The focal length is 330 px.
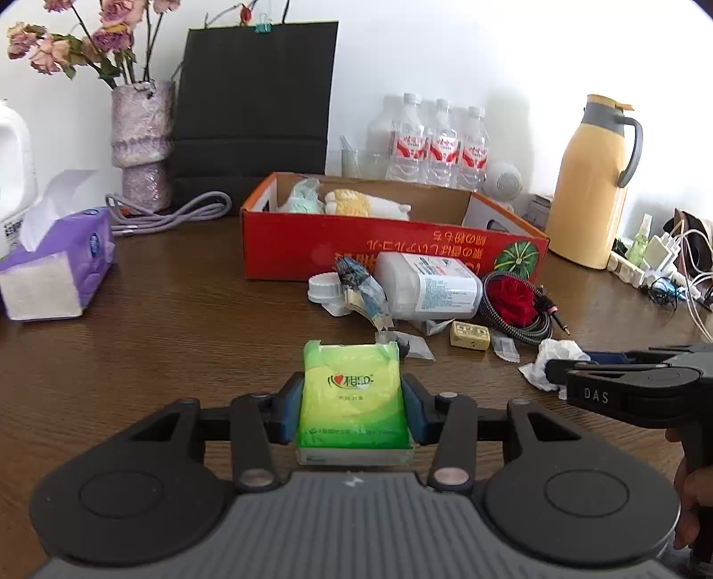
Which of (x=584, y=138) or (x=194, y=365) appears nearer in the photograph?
(x=194, y=365)

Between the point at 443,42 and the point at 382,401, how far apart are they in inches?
25.08

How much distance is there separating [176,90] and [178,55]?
0.286 ft

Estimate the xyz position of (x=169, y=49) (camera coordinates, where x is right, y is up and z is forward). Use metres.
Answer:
(-0.347, 0.467, 0.415)

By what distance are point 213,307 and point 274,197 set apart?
0.247 m

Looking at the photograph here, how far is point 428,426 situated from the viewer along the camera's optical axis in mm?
98

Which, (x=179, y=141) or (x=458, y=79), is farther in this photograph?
(x=458, y=79)

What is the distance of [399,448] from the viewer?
120 millimetres

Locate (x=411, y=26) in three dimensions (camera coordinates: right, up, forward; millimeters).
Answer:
(102, 497, 451)

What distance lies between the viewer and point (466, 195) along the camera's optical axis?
0.508 metres

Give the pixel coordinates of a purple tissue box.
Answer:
[58, 262]

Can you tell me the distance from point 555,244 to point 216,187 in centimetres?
57.5

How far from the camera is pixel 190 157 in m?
0.447

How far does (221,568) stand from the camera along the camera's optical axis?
3.5 cm

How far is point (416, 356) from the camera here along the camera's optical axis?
23.9 centimetres

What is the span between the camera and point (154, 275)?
0.306 metres

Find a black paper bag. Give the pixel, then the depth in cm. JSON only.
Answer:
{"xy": [253, 112], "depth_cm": 42.6}

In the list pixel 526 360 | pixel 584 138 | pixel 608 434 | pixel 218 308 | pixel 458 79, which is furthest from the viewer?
pixel 458 79

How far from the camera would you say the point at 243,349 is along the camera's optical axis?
8.97 inches

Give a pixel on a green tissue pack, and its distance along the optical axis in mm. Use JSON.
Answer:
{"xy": [351, 409], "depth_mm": 129}
